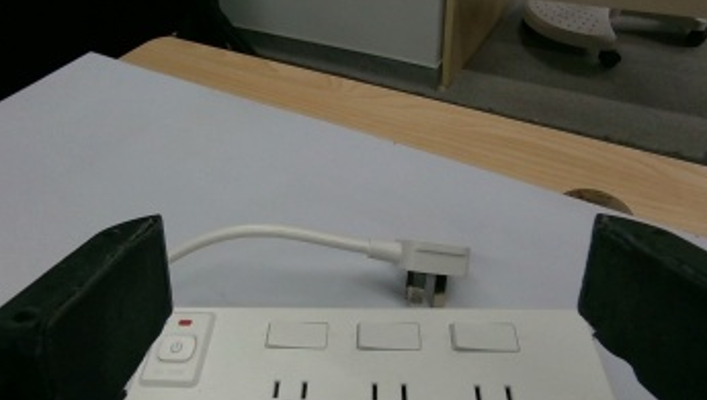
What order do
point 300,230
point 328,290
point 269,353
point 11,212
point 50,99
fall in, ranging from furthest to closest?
1. point 50,99
2. point 11,212
3. point 328,290
4. point 300,230
5. point 269,353

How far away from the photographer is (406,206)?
0.30 metres

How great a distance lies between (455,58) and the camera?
148.6 centimetres

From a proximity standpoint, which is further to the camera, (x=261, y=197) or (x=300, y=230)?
(x=261, y=197)

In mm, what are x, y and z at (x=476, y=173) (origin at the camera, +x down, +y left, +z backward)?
(-19, -88, -322)

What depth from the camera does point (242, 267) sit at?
0.909 ft

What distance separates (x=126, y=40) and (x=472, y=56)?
1.15 metres

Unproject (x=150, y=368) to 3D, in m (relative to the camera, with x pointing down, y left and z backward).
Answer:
(0.079, 0.096, -0.205)

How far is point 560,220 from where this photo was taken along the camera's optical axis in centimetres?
28.7

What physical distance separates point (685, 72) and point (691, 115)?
24.7 cm

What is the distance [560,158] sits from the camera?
1.173 ft

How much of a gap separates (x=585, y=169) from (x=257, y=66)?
0.35 meters

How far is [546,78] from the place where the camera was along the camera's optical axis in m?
1.51

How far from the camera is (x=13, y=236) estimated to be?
0.31 metres

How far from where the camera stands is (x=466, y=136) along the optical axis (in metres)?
0.39

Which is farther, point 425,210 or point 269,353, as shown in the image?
point 425,210

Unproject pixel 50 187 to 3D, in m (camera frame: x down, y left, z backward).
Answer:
(-0.010, 0.244, -0.347)

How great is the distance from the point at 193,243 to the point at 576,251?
222 millimetres

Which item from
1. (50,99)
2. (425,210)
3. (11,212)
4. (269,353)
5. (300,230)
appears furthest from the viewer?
(50,99)

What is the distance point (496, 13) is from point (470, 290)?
5.701ft

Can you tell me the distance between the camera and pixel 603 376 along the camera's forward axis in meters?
0.19

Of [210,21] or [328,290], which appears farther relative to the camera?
[210,21]

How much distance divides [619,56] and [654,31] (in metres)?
0.30
